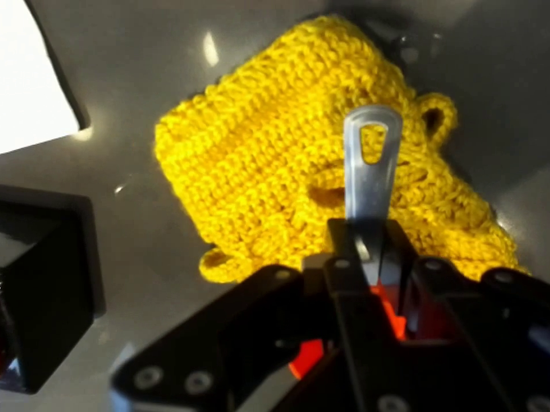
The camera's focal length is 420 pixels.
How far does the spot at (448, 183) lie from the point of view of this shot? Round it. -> 21 cm
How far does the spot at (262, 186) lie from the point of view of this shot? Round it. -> 24 cm
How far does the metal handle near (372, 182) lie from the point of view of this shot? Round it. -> 14 cm
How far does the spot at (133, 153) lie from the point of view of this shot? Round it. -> 27 cm
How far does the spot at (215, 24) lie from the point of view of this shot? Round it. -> 23 cm
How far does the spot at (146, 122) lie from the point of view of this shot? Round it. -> 26 cm
